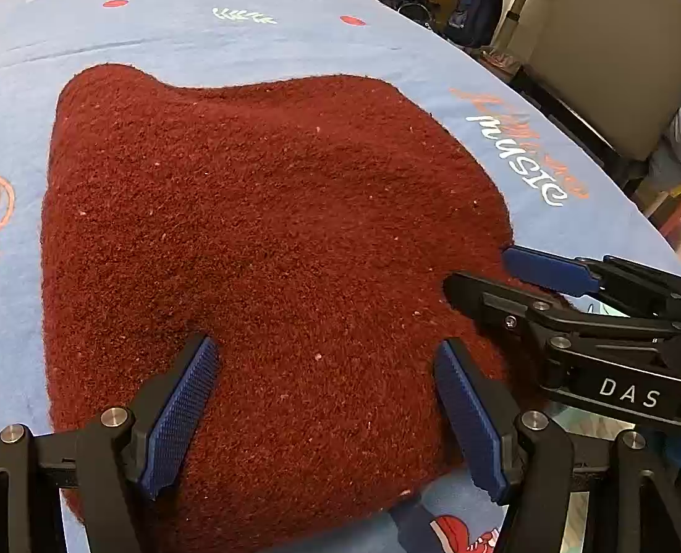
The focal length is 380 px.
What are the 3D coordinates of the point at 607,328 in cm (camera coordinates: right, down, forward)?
(10.6, 2.3, 12.5)

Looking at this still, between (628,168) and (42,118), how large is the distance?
110.0 centimetres

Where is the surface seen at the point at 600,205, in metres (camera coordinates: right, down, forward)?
(0.276, -0.068, 0.332)

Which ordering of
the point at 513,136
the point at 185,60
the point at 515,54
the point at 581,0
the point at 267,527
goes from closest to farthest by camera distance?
1. the point at 267,527
2. the point at 185,60
3. the point at 513,136
4. the point at 581,0
5. the point at 515,54

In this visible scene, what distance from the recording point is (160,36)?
323mm

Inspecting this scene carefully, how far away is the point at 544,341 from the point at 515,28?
5.979ft

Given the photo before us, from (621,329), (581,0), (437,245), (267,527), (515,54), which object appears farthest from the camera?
(515,54)

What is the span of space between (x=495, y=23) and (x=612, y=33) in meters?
0.964

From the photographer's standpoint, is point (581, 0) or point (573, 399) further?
point (581, 0)

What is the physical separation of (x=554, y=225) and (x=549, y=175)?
0.080m

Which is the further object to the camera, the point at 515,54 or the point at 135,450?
the point at 515,54

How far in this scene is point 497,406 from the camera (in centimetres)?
8.7

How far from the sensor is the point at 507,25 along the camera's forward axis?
1.356m

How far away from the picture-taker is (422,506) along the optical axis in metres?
0.147

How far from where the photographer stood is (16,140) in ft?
0.641

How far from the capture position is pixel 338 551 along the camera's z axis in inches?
5.06

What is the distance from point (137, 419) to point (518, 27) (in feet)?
6.261

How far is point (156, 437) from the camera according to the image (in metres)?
0.075

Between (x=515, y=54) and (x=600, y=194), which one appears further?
(x=515, y=54)

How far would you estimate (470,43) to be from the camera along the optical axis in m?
1.420

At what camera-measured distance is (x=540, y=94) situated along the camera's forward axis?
0.890 m

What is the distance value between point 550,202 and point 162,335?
1.068ft

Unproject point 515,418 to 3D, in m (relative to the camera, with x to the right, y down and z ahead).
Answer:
(0.042, 0.035, 0.081)
